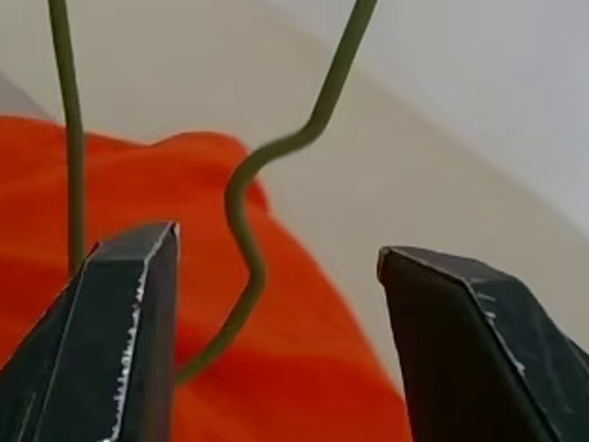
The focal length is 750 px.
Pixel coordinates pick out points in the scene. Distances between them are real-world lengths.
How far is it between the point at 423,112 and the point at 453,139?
3.6cm

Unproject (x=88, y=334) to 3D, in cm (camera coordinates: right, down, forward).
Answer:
(-1.9, 1.0, 6.7)

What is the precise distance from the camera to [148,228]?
0.098 meters

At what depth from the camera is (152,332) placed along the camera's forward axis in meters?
0.071

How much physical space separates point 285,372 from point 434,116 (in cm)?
41.4

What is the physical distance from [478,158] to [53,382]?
0.631 metres

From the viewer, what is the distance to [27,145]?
37.0 cm

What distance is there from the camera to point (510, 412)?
0.068m

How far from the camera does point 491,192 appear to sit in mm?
636

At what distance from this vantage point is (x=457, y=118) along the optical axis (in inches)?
26.18

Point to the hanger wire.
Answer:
(55,40)

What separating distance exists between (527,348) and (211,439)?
0.727ft

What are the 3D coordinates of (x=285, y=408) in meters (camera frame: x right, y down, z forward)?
(-0.004, 0.074, 0.297)

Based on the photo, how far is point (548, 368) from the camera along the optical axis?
0.069 metres

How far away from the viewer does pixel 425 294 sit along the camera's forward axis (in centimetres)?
8.8
